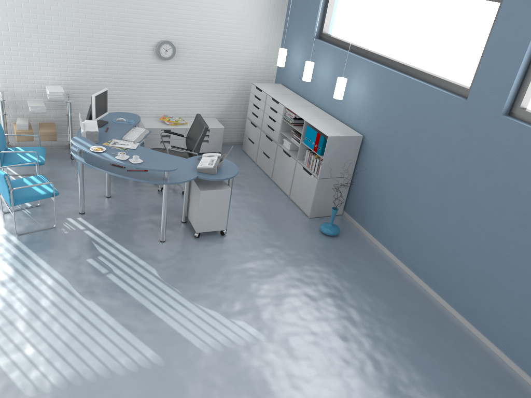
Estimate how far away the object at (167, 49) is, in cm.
669.2
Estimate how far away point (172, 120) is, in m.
6.993
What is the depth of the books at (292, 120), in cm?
640.9
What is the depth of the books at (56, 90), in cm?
612.1
